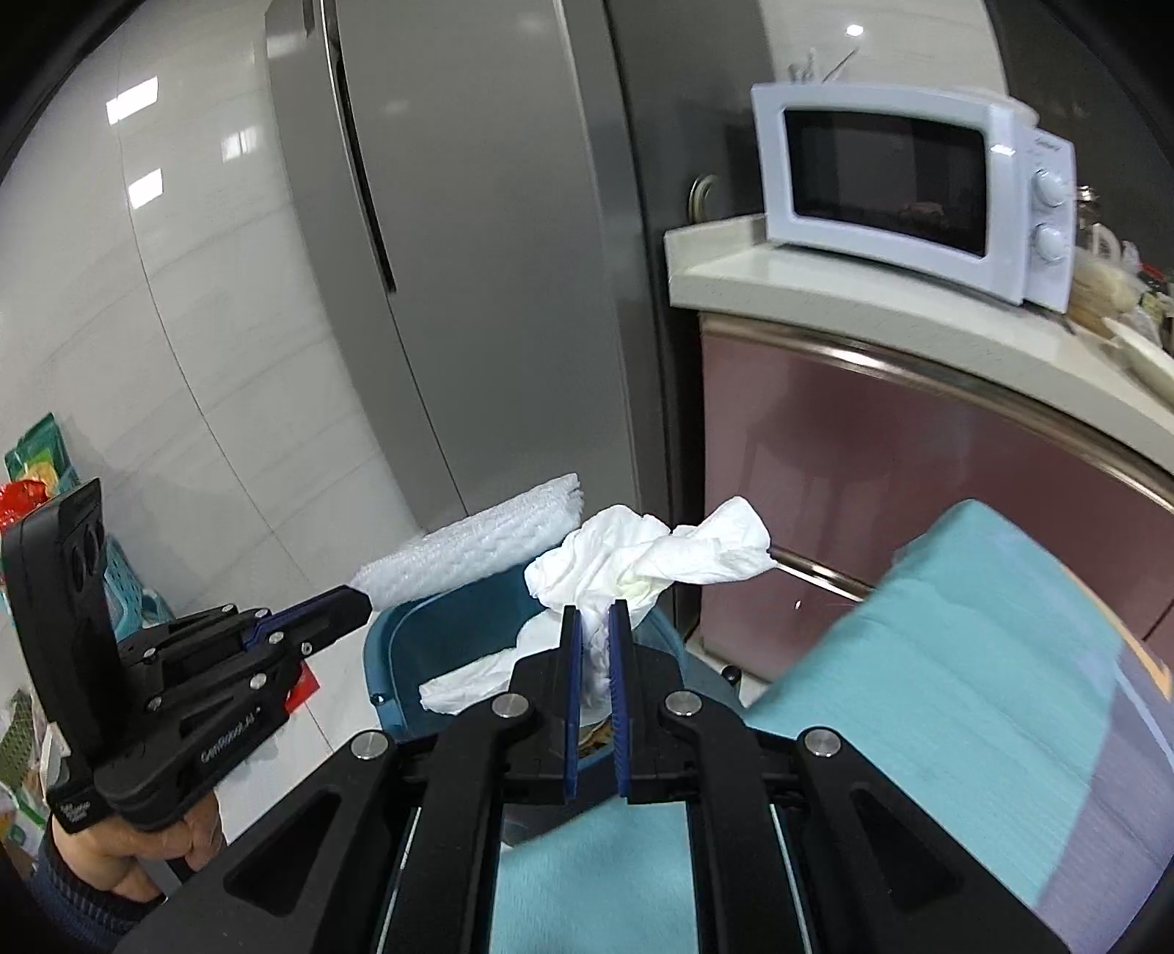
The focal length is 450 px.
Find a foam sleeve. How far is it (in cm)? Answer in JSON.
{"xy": [478, 547], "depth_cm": 17.2}
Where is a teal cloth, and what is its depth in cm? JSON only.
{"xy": [954, 698], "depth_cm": 14.7}
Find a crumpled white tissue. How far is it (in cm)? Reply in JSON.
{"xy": [646, 558], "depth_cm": 13.8}
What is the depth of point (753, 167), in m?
0.565
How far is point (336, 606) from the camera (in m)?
0.172
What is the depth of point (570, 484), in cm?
17.1
